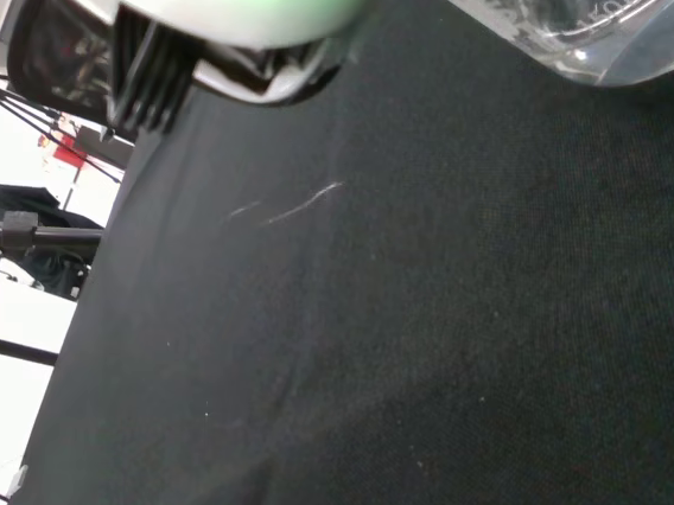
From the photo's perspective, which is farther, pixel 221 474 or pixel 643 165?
pixel 221 474

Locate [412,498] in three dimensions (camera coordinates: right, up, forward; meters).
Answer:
(0.015, -0.050, 0.149)

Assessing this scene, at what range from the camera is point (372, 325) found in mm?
191

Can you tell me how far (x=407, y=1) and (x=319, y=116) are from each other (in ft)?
0.192

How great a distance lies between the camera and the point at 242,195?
348 millimetres

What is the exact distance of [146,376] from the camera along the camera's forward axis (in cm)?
36.7

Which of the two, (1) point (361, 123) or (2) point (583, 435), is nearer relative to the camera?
(2) point (583, 435)

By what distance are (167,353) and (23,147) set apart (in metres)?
4.723

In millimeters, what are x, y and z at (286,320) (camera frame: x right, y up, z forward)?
(-17, -23, 240)

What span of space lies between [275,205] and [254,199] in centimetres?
3.2

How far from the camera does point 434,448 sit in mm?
149

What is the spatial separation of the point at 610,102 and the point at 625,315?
0.156ft

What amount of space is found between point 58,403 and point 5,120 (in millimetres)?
4517

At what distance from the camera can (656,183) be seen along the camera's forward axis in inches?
4.97

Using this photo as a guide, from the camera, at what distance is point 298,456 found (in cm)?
19.7

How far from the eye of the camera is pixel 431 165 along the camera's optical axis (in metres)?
0.197

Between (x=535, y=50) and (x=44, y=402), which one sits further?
(x=44, y=402)

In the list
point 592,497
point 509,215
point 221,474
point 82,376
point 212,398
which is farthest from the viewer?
point 82,376

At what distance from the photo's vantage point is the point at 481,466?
13.5cm

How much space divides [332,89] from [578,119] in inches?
6.15

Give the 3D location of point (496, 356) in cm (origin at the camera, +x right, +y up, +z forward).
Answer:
(3.1, -2.0, 14.4)

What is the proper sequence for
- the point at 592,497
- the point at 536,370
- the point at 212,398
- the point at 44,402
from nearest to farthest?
the point at 592,497
the point at 536,370
the point at 212,398
the point at 44,402

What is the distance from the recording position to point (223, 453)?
242mm
